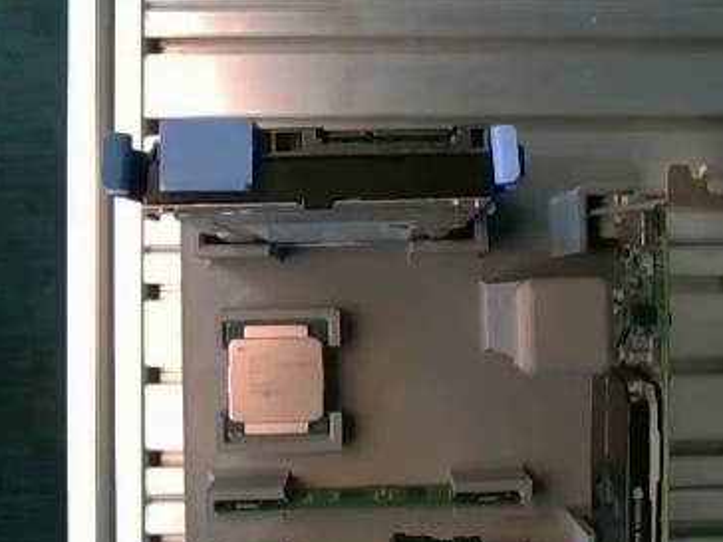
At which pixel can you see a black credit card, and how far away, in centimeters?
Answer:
I can't find the black credit card in this picture.
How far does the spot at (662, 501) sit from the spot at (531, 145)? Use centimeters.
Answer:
The real-world distance between the spot at (531, 145) and the spot at (662, 501) is approximately 17.5cm.
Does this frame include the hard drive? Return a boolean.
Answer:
true
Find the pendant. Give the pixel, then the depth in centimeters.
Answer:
I can't spot any pendant.
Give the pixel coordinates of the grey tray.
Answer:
(408, 372)
